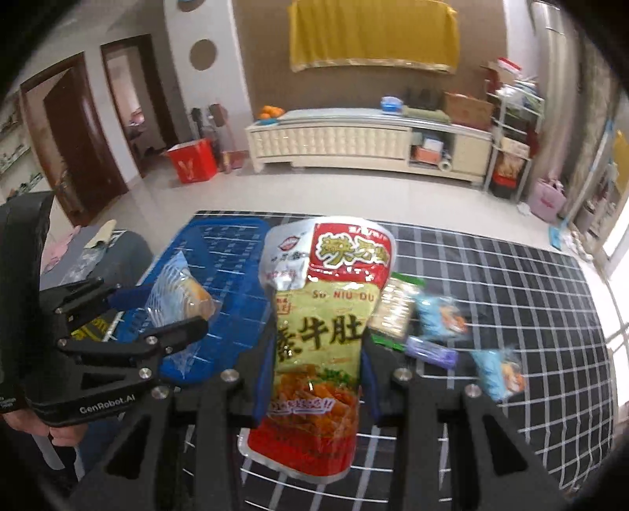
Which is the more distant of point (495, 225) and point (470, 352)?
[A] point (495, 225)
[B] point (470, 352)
A

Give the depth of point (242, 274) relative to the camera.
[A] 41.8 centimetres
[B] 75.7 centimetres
A

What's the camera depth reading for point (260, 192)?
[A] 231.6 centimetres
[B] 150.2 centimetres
B

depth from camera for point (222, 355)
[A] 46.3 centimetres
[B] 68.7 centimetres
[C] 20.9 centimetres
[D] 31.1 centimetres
D

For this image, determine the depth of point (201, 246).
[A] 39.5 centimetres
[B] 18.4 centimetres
A

